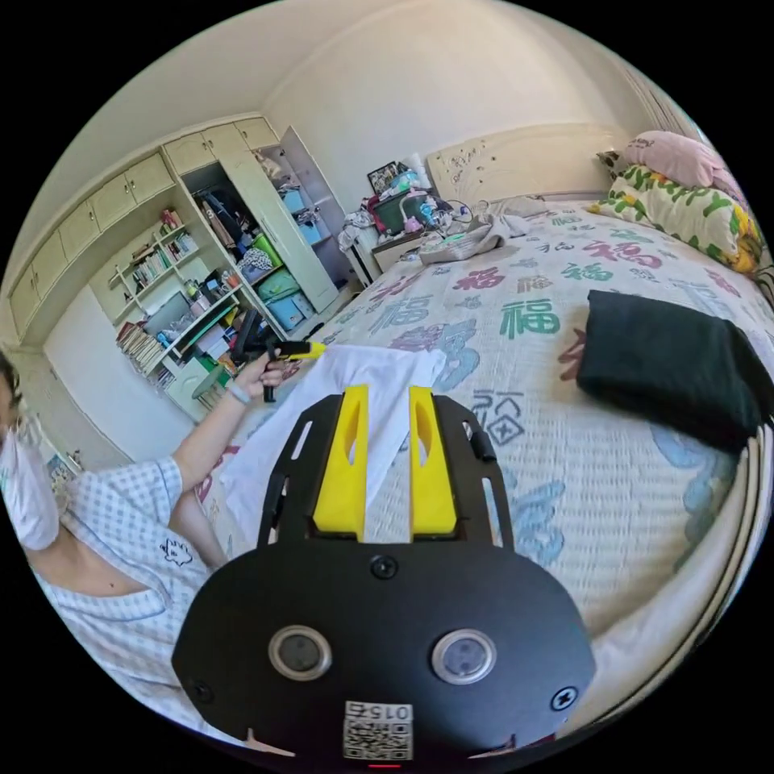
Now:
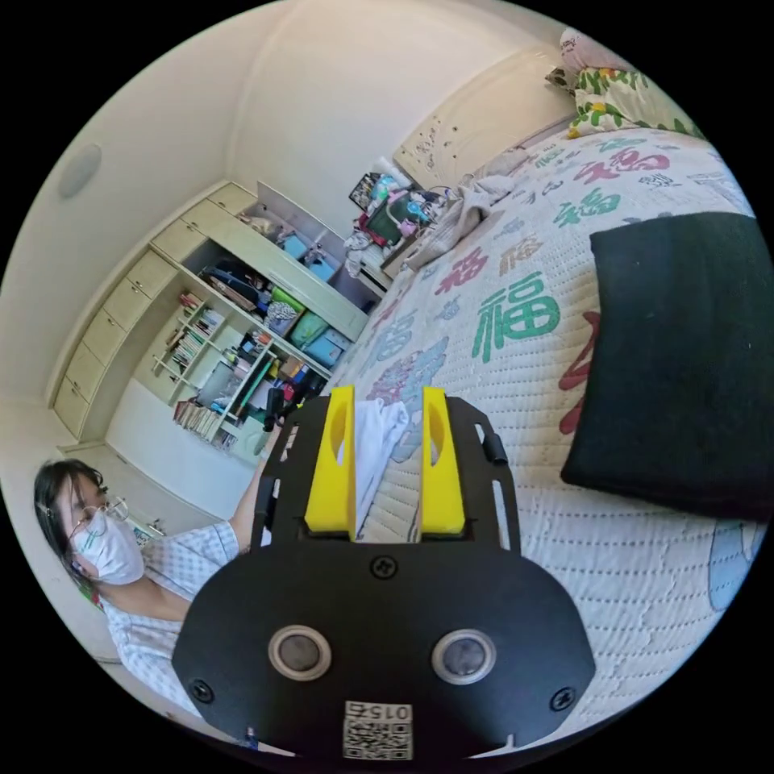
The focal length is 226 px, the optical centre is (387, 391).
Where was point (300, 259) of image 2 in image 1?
[294, 214]
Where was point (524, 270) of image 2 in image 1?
[538, 295]
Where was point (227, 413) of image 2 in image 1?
[172, 348]
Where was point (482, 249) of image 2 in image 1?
[498, 269]
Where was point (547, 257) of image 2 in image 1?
[555, 292]
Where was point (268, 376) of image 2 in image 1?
[222, 322]
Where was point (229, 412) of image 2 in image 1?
[174, 348]
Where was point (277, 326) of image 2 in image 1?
[250, 272]
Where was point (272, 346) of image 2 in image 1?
[238, 291]
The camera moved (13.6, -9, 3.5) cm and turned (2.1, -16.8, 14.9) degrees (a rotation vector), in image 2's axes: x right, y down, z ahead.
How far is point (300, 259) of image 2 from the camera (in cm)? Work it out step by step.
Same point in image 1: (294, 214)
Lens distortion: too large to triangulate
Estimated depth ≈ 227.2 cm
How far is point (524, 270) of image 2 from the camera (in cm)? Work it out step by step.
Same point in image 1: (538, 295)
Lens distortion: too large to triangulate
Estimated depth ≈ 21.6 cm
